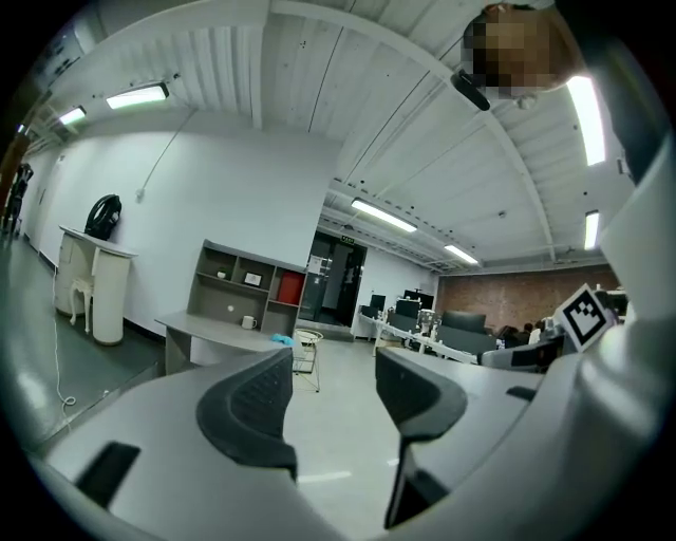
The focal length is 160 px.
**Question:** At what distance from the camera does the point at (371, 129) appear? I need it in m. Tell me briefly.
**Answer:** About 1.40 m from the camera.

**Question:** Please verify whether the lens is less than 10 m from the point at (429, 292). Return a boolean.
**Answer:** true

**Question:** Between the point at (346, 175) and the point at (470, 323), which is at greater depth? Tell me briefly.
**Answer:** The point at (346, 175), I'd say.

**Question:** Range to the point at (209, 249)? I need it in m. Tell me briefly.
**Answer:** 1.15 m from the camera.

**Question:** Find the depth of the point at (467, 253). I need it in m. Tell me briefly.
**Answer:** Looks like 3.02 m.

